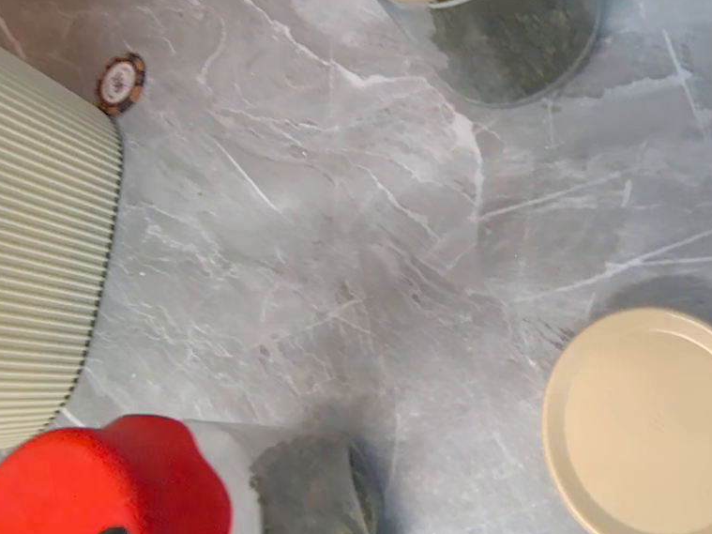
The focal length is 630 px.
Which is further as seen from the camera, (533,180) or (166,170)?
(166,170)

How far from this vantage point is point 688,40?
24.9cm

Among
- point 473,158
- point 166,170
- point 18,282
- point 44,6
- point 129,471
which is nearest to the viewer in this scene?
point 129,471

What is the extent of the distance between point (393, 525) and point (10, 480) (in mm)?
148

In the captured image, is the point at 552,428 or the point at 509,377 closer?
the point at 552,428

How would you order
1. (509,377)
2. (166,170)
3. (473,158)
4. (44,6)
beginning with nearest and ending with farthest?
(509,377), (473,158), (166,170), (44,6)

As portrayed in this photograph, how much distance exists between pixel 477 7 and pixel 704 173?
0.114 metres

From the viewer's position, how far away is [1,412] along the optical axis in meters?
0.361

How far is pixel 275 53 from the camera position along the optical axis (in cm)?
36.8

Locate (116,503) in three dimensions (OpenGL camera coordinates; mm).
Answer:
(-56, -52, -170)

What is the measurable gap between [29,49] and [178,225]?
217mm

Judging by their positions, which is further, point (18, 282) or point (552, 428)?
point (18, 282)

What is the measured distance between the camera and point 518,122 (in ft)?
0.928

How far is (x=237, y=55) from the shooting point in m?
0.382

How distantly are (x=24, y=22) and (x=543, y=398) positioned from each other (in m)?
0.461

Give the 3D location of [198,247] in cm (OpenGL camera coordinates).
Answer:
(-8.4, 1.2, -36.5)

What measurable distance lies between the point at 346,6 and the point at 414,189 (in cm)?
11.6

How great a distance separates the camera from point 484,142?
0.290 metres

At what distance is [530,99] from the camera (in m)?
0.273

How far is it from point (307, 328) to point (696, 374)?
178mm

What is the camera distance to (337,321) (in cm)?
31.1

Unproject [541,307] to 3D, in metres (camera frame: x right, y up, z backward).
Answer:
(0.080, -0.015, -0.262)

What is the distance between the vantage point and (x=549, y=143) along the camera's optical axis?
27.3cm
